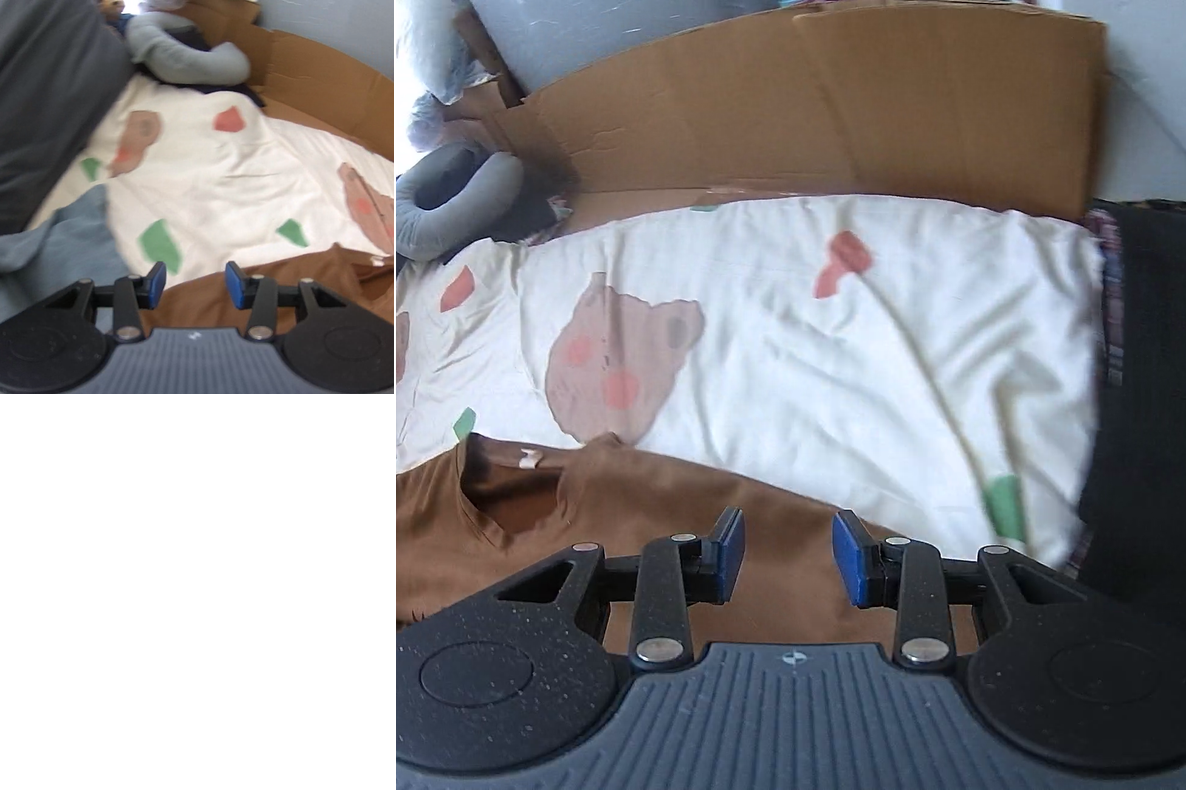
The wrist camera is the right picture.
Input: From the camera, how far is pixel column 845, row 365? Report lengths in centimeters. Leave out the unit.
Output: 31.5
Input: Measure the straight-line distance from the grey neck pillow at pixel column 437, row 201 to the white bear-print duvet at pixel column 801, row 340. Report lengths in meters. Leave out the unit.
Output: 0.719
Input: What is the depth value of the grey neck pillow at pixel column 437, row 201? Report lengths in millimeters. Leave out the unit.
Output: 544
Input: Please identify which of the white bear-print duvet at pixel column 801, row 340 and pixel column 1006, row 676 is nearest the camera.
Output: pixel column 1006, row 676
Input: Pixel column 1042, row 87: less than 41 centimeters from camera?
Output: Yes.
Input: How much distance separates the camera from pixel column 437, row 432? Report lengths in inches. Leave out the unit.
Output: 16.7
